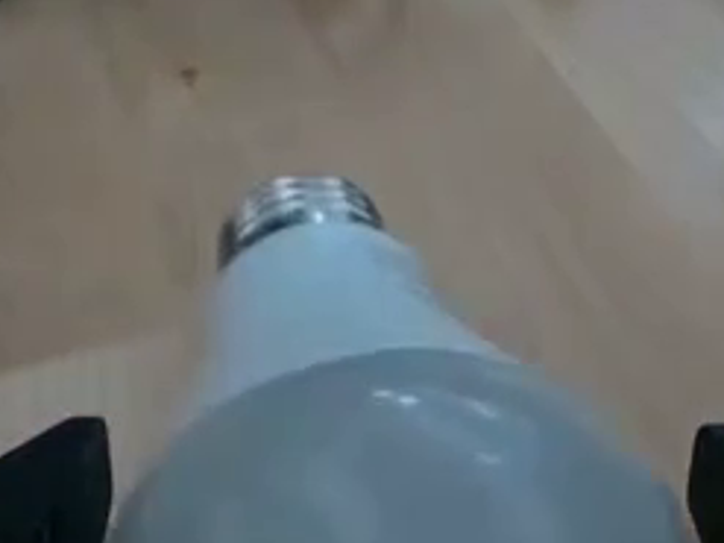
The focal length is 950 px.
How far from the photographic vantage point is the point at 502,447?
0.280 ft

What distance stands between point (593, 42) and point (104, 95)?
0.334ft

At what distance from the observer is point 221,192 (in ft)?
0.563

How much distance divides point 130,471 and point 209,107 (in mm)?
78

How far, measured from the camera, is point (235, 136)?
18.1cm

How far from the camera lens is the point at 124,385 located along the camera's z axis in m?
0.145

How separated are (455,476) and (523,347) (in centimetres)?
7.3

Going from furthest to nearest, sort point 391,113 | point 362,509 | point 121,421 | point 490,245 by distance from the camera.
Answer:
point 391,113 → point 490,245 → point 121,421 → point 362,509

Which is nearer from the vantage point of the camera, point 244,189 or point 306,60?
point 244,189

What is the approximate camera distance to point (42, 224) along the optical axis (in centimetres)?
16.5

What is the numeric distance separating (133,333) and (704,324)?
3.65 inches

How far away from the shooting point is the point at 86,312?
0.153m

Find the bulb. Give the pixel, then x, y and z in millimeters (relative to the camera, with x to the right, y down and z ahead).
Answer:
(388, 538), at (2, 23, 80)

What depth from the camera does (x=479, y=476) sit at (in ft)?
0.274

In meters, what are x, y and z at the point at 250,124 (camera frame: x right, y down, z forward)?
(-0.022, -0.028, 0.183)

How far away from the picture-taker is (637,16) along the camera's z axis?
211 millimetres

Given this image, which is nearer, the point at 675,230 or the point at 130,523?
the point at 130,523

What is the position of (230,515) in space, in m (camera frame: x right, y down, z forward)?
(-0.012, 0.021, 0.083)
